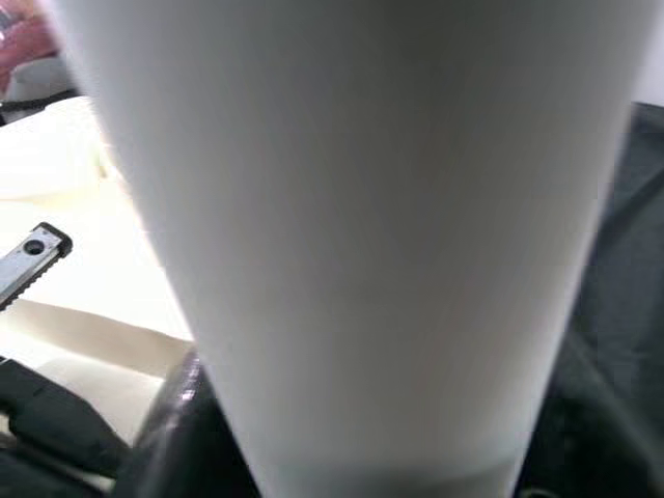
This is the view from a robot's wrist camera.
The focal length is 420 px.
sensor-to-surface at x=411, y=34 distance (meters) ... 0.04
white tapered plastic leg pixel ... x=363, y=239
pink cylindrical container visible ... N.
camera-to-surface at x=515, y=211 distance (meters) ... 0.05
